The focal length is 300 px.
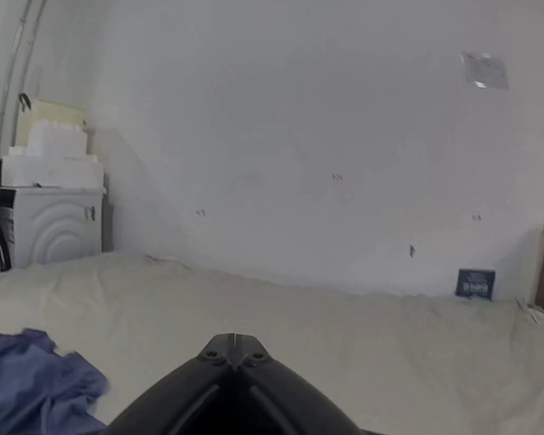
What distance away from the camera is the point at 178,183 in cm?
147.1

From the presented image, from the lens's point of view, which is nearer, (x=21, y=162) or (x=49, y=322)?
(x=49, y=322)

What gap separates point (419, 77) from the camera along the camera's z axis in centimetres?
109.2

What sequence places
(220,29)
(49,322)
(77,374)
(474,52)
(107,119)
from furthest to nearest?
(107,119)
(220,29)
(474,52)
(49,322)
(77,374)

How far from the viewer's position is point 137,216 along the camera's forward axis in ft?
5.157

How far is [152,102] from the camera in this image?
1.500 meters

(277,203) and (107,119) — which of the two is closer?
(277,203)

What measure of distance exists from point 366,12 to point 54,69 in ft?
7.265

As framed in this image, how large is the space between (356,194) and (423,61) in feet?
2.182

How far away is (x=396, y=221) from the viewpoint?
1.165 meters

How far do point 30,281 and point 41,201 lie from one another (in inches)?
18.39

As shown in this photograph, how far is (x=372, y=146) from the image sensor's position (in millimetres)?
1177

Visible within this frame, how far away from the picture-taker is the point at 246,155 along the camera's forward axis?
1.344 m

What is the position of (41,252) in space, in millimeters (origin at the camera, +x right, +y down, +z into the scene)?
(-1066, 177, 1106)

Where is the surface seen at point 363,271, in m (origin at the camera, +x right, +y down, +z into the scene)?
(0.387, 0.226, 1.211)

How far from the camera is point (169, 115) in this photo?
4.808 ft

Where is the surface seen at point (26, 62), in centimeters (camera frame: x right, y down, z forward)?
(-176.2, -113.8, 146.6)

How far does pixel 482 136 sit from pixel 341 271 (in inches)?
32.92

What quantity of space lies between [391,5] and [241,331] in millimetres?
1459

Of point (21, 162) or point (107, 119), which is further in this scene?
point (107, 119)

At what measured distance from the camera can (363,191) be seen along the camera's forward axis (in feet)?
3.936

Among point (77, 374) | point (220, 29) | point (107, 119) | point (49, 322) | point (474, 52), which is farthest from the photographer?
point (107, 119)

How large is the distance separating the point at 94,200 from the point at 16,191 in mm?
493
